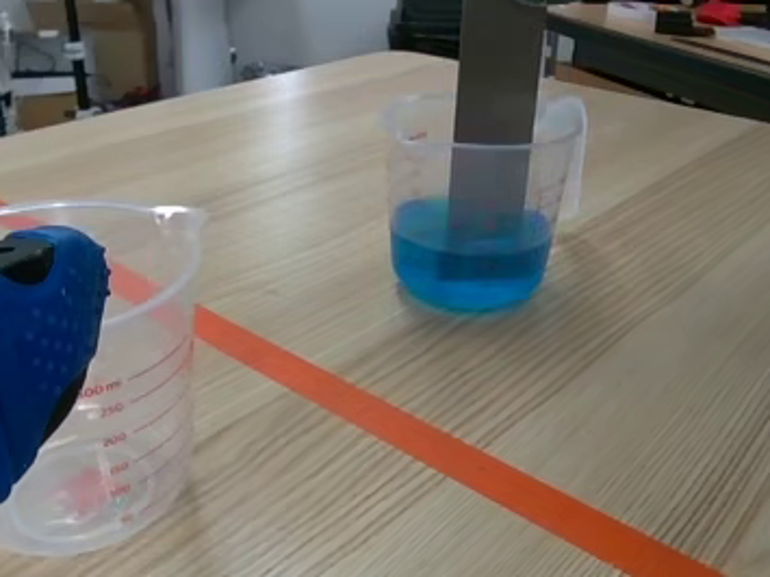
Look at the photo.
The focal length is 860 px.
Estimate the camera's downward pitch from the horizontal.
27 deg
